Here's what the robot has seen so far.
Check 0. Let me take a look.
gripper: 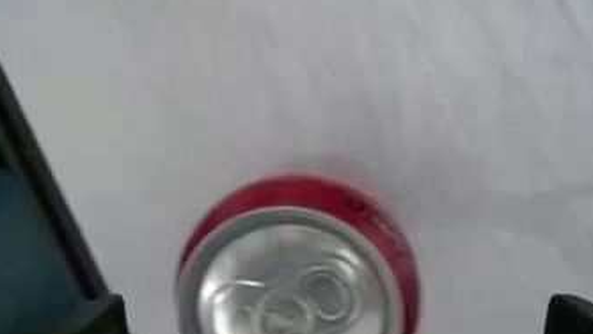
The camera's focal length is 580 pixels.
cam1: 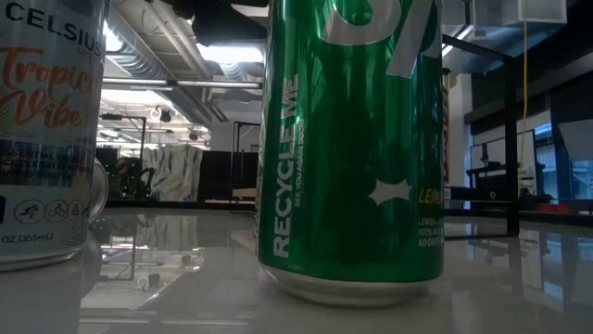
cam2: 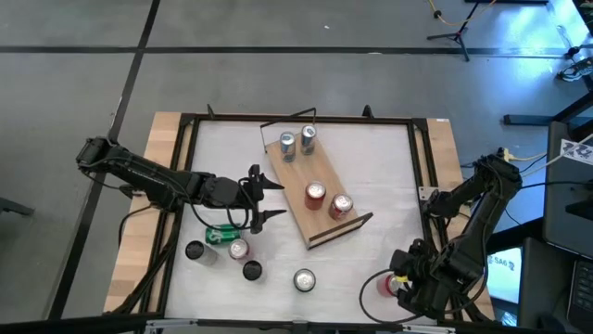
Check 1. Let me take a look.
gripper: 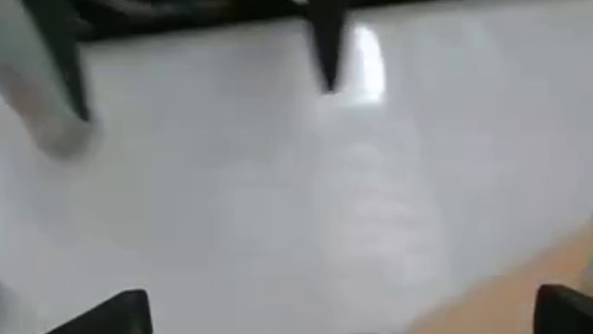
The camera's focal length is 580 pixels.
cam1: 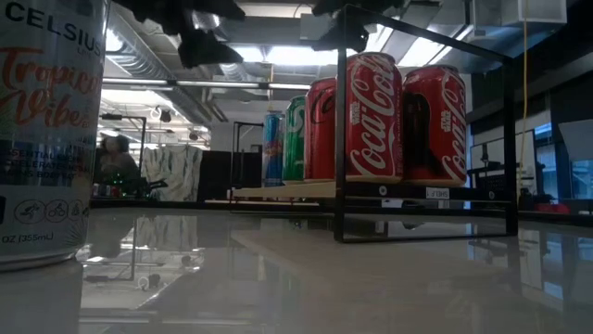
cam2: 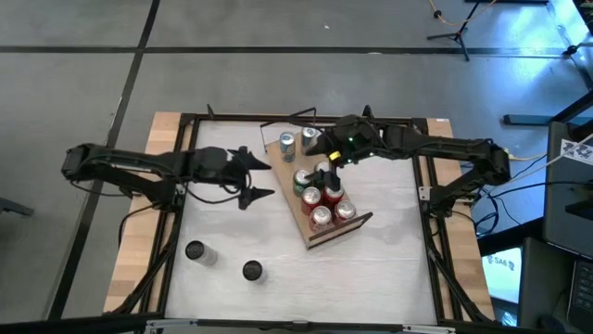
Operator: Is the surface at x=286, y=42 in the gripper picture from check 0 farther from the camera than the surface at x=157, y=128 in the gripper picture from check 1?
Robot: No.
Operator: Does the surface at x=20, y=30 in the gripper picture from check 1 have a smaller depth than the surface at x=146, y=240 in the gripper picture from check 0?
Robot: No.
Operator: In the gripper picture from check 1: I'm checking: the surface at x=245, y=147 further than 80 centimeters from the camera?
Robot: No.
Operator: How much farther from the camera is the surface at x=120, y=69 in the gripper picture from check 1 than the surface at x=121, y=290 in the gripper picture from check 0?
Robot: 29 centimeters.
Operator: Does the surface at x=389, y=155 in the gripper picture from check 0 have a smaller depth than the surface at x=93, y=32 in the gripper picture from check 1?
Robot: Yes.
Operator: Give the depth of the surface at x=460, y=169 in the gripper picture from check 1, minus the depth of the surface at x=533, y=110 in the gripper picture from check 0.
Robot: 20 centimeters.
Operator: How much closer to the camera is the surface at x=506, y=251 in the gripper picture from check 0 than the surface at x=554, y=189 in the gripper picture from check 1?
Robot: 18 centimeters.
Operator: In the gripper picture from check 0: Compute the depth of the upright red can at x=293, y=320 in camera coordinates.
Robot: 14 centimeters.
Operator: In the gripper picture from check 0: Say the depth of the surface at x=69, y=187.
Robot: 27 centimeters.
